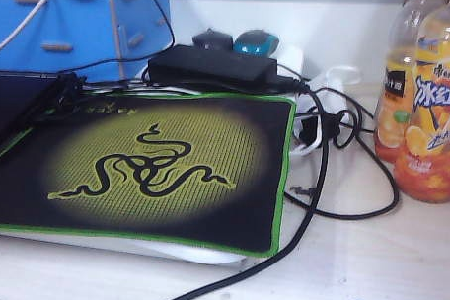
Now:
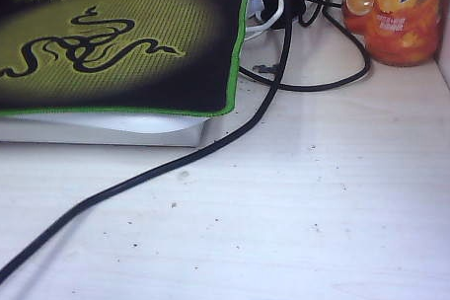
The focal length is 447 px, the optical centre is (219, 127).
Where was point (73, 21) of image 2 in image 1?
[139, 138]
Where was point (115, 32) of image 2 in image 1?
[175, 154]
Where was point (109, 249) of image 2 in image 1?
out of view
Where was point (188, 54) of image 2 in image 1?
[238, 187]
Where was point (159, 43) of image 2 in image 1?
[213, 172]
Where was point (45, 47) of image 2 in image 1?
[116, 165]
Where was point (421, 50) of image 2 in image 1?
[446, 191]
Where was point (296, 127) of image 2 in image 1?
[329, 257]
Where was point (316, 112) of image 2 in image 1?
[347, 243]
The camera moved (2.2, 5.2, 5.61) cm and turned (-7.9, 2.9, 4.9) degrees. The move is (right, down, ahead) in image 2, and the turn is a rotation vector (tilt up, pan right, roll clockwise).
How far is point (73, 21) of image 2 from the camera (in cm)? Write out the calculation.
Same point in image 1: (139, 138)
Lens distortion: small
With the camera's turn undone = (139, 138) rotated by (7.9, -2.9, -4.9) degrees = (114, 84)
Shift in y = 84 - 21 = 63 px
Pixels from centre = 84 - 127 = -43 px
Depth = (focal length · move down - pixels from centre · move ahead) / shift = (447 · 5.2 - (-43) · 5.61) / 63 = (2324.4 - (-241.23)) / 63 = 2565.63 / 63 = 40.7 cm
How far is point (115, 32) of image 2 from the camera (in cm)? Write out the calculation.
Same point in image 1: (175, 154)
Lens distortion: small
With the camera's turn undone = (175, 154) rotated by (7.9, -2.9, -4.9) degrees = (152, 97)
Shift in y = 97 - 32 = 65 px
Pixels from centre = 97 - 127 = -30 px
Depth = (focal length · move down - pixels from centre · move ahead) / shift = (447 · 5.2 - (-30) · 5.61) / 65 = (2324.4 - (-168.3)) / 65 = 2492.7 / 65 = 38.3 cm
